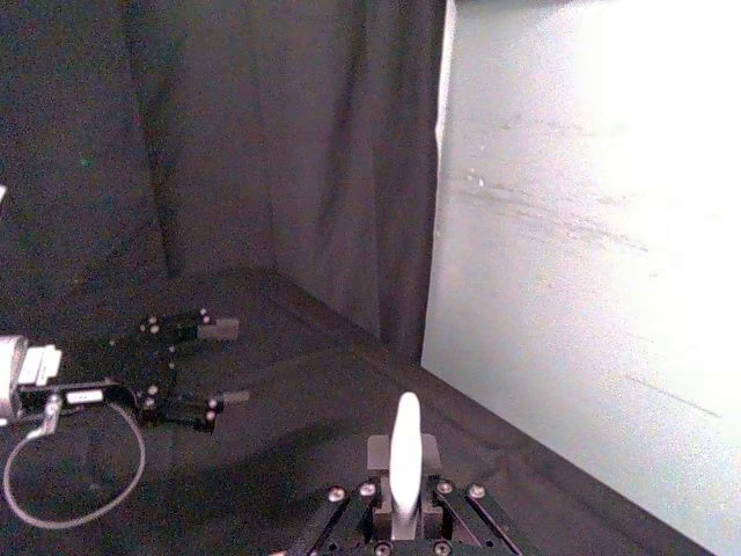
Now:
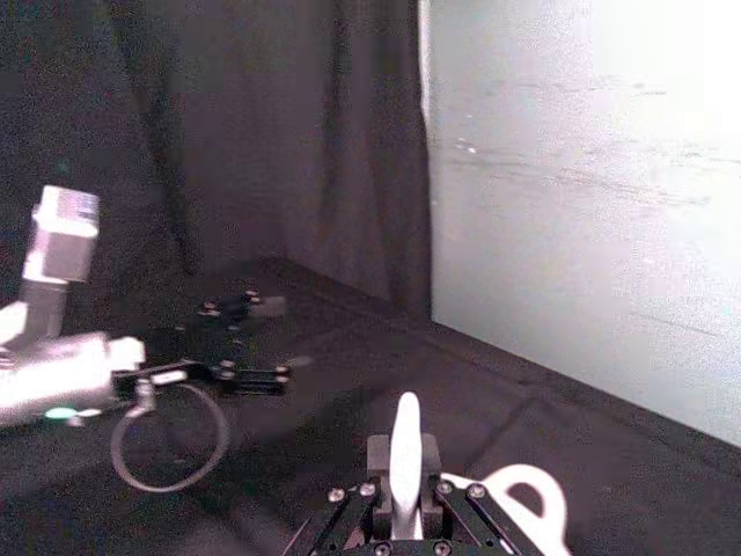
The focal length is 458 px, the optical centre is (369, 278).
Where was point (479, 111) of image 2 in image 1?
[493, 144]
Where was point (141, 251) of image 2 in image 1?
[122, 246]
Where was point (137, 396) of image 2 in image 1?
[44, 414]
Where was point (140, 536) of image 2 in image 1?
out of view
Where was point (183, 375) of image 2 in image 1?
[102, 397]
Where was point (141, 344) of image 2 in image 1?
[60, 357]
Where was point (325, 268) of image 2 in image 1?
[316, 285]
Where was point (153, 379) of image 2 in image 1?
[67, 397]
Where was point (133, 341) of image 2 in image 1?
[54, 351]
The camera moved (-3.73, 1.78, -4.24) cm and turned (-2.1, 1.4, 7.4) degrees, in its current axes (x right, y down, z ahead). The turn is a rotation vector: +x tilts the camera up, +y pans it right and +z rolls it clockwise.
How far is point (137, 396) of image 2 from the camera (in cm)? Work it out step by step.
In image 1: (44, 414)
Lens distortion: small
Corrected for the turn = (44, 414) rotated by (2.1, -1.4, -7.4) degrees = (50, 440)
Parallax in x = 50 − 137 = -87 px
Pixels from centre = 50 − 369 = -319 px
Depth = (focal length × move right − pixels from centre × move ahead) ÷ parallax = (458 × (-3.73) − (-319) × (-4.24)) ÷ (-87) = (-1708.34 − 1352.56) ÷ (-87) = -3060.9 ÷ (-87) = 35.2 cm
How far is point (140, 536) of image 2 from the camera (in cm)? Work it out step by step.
In image 1: out of view, so can't triangulate
Depth ≈ 34.7 cm
